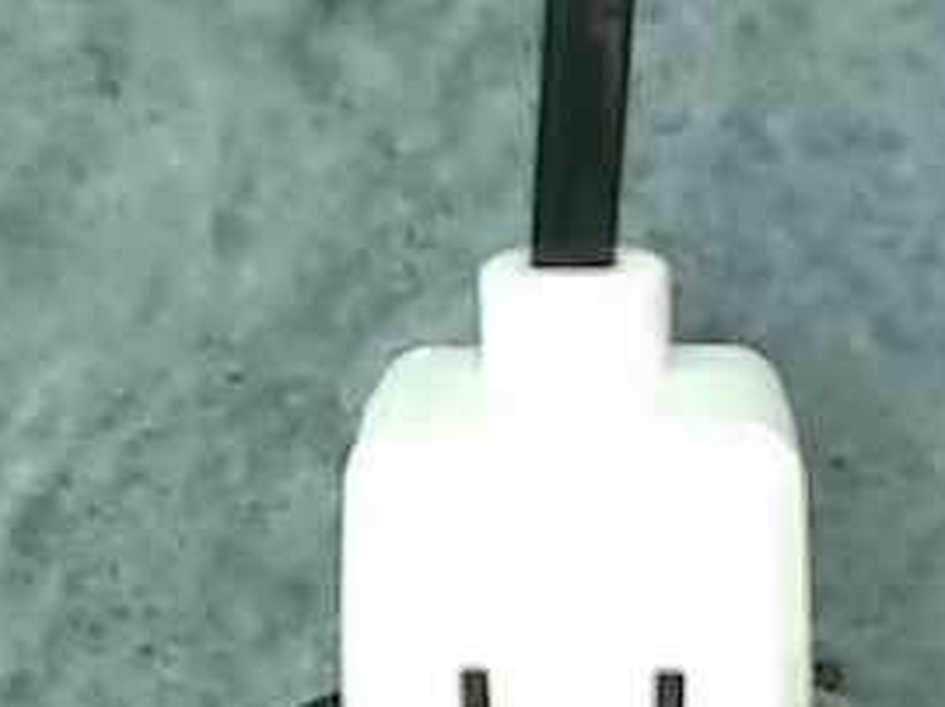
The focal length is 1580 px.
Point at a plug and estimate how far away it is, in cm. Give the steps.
Pixel: (575, 614)
Edges: (341, 659), (810, 659)
Apparent size = 810 - 341 = 469 px
Physical size ~ 3.1 cm
Depth = focal length * physical size / apparent size = 1580 * 3.1 / 469 = 10.4 cm
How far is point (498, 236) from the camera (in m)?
0.114
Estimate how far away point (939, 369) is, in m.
0.117
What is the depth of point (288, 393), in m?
0.120
